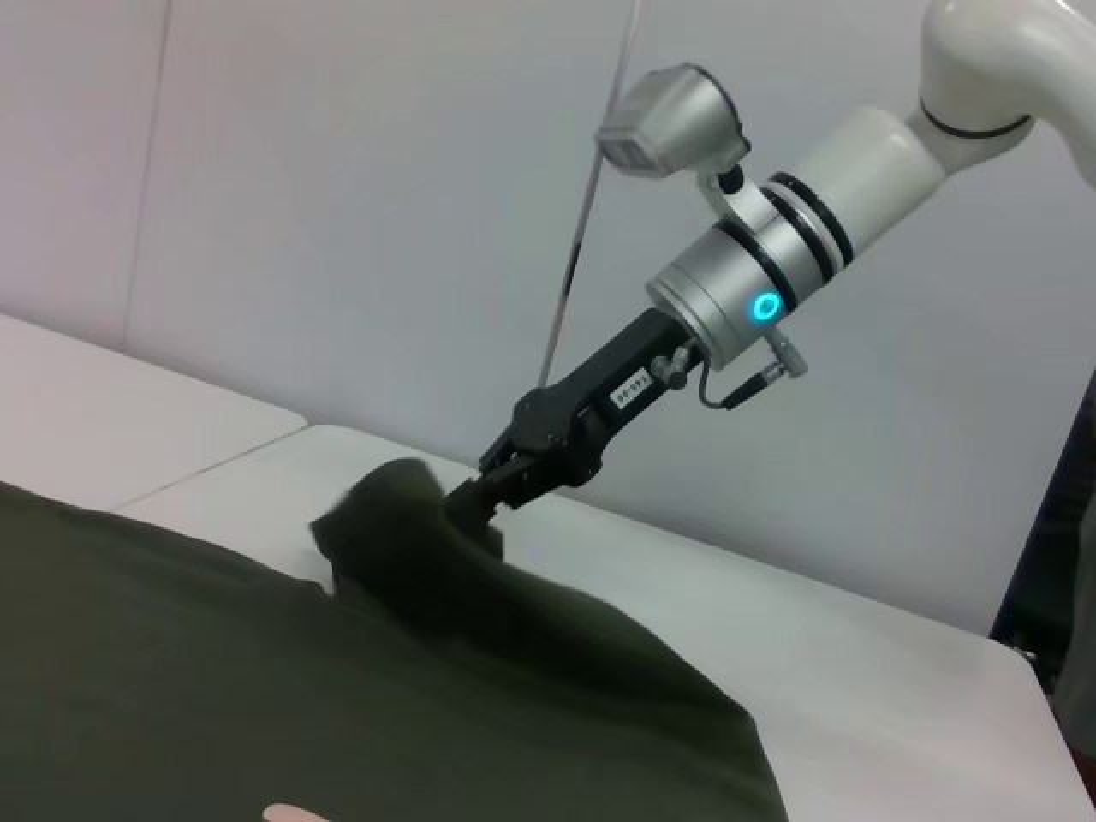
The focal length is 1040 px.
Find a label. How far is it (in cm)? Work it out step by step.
Location: (637, 384)
Edges: (615, 401), (648, 374)
Apparent span = sqrt((648 - 615)^2 + (401 - 374)^2) = 43 px
Physical span ≈ 2.2 cm
Depth = focal length * physical span / apparent span = 1040 * 2.2 / 43 = 53.2 cm
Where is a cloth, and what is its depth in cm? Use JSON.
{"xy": [184, 684], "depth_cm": 47.7}
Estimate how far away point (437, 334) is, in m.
0.859
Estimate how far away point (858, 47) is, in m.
0.734
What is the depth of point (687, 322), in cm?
50.4
